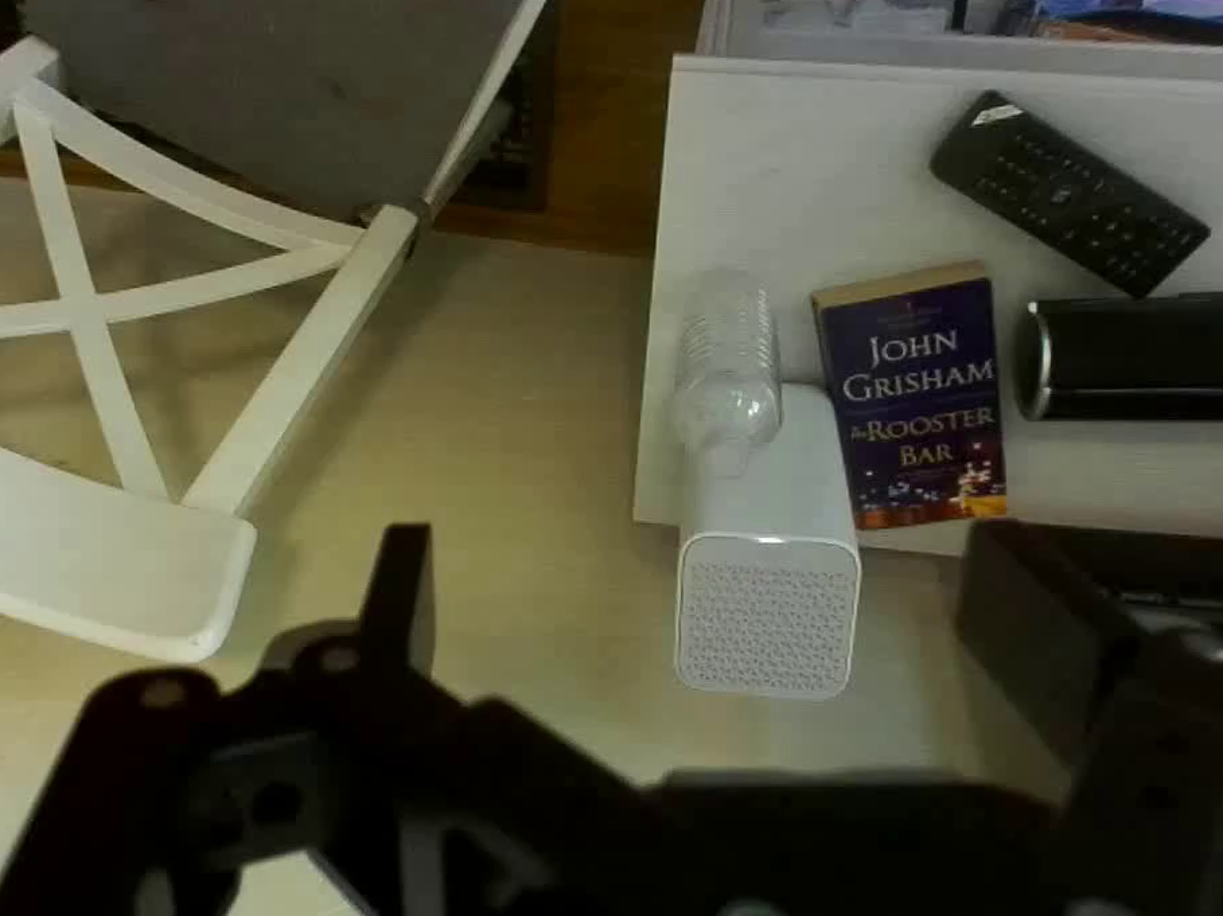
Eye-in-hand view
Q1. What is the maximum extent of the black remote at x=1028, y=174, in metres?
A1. Around 0.165 metres long.

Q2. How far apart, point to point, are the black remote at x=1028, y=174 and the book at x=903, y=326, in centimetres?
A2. Roughly 11.5 centimetres in a straight line.

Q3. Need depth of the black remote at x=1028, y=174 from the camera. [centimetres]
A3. About 58.1 centimetres from the camera.

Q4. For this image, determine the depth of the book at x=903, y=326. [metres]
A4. 0.645 metres or so.

